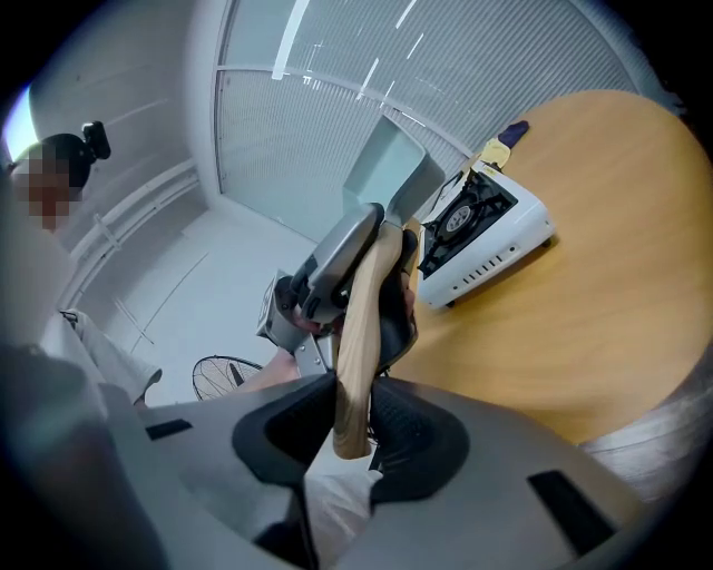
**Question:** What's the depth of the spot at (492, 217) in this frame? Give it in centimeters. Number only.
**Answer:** 21.4

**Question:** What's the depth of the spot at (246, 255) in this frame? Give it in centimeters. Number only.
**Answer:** 125.3

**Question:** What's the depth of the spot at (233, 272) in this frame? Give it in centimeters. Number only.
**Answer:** 116.8

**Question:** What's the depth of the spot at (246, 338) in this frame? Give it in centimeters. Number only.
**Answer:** 100.3

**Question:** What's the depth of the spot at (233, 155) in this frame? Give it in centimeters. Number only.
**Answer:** 88.6

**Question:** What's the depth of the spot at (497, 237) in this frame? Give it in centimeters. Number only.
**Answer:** 19.7

